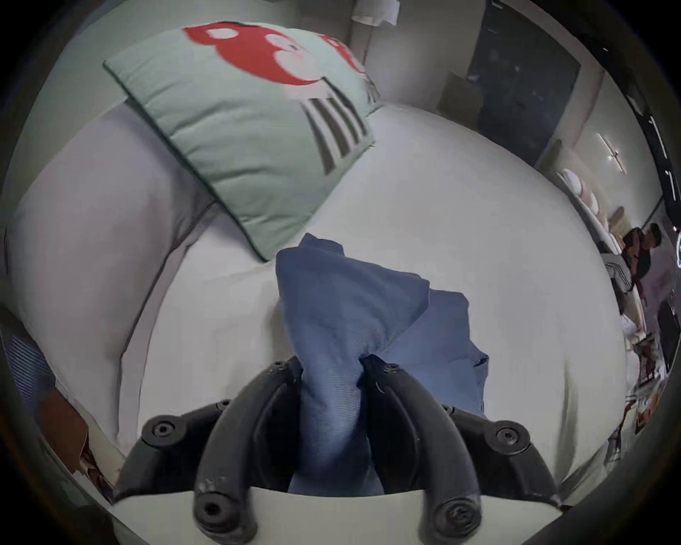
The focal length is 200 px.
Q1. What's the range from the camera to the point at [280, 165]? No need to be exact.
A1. 8 inches.

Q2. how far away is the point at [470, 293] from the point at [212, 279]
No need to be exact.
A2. 12 inches.

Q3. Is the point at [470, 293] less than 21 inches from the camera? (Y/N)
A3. Y.

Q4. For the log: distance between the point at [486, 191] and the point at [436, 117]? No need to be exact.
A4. 28 inches.

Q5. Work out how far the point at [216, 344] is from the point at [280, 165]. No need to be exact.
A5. 8 inches.

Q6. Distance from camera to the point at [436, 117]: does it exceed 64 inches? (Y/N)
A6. N.

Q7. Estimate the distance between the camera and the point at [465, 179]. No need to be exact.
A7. 15 inches.

